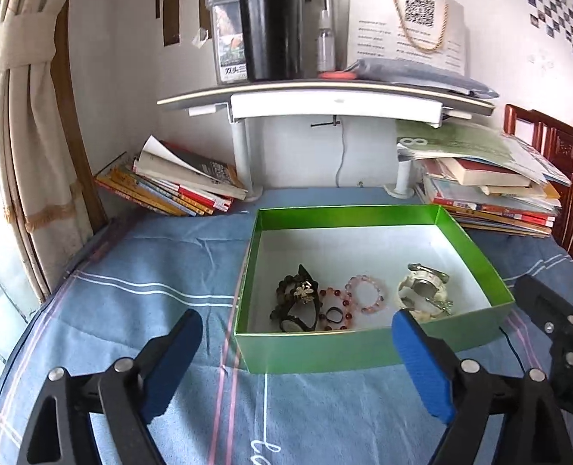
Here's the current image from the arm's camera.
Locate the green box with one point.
(365, 349)

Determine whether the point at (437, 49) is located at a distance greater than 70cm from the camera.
no

